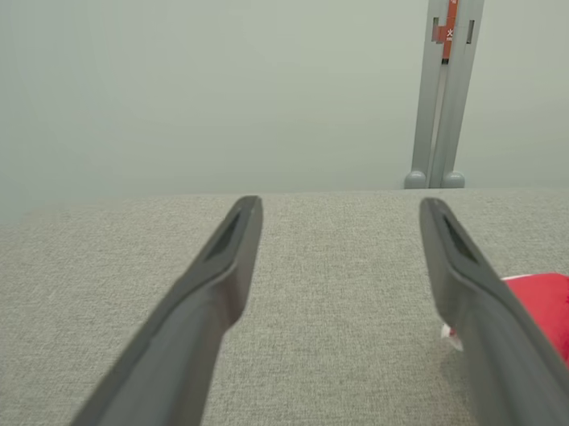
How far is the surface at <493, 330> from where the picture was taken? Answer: About 6.8 centimetres.
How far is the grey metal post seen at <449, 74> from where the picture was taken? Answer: About 58.8 centimetres.
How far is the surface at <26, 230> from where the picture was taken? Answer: About 39.2 centimetres.
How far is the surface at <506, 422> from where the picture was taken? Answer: About 5.9 centimetres.
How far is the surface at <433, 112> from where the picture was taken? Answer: About 62.7 centimetres.
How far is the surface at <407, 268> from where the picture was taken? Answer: About 28.2 centimetres.
